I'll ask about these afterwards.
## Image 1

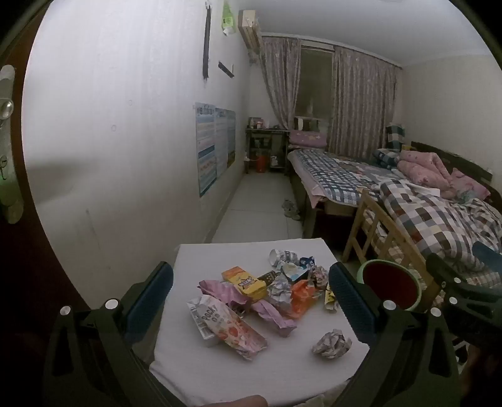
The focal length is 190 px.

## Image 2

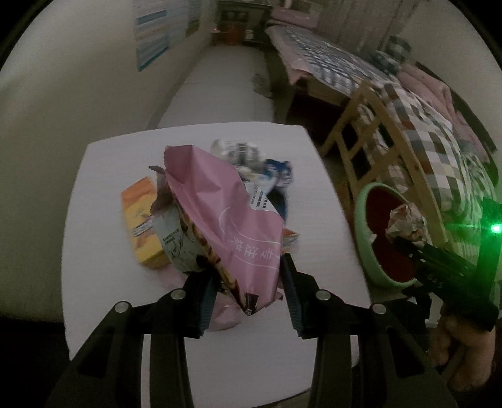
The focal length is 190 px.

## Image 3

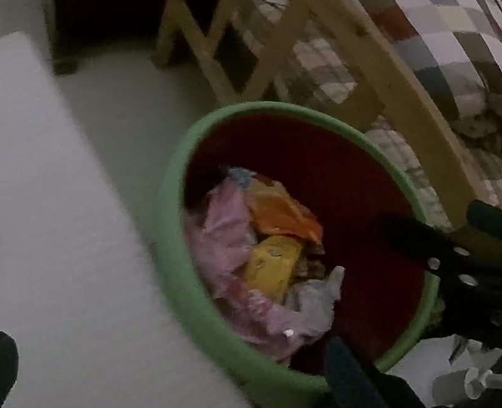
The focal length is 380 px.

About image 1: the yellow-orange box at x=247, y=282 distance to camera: 18 inches.
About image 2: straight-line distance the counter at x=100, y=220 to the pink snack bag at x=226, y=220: 12 inches.
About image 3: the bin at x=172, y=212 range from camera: 9 inches.
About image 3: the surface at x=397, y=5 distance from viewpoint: 19 inches.
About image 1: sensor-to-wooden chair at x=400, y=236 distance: 25 inches.
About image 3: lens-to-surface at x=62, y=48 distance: 31 inches.
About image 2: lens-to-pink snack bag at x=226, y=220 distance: 4 inches.
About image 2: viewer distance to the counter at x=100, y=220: 10 inches.
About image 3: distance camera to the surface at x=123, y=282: 9 inches.
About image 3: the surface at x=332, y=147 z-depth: 15 inches.
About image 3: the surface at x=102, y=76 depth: 35 inches.
